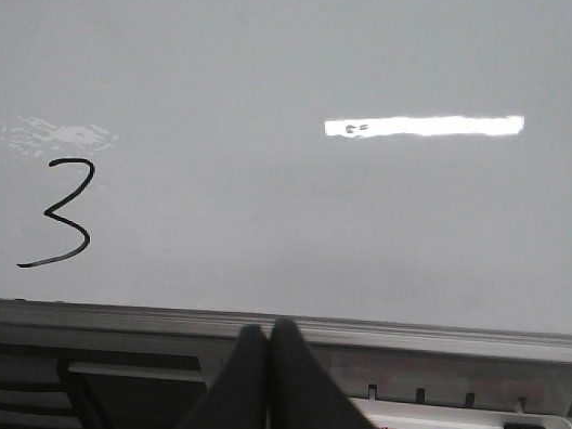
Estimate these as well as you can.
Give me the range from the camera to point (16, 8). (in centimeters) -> 37.5
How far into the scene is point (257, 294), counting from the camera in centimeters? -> 37.2
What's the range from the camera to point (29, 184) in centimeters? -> 39.2
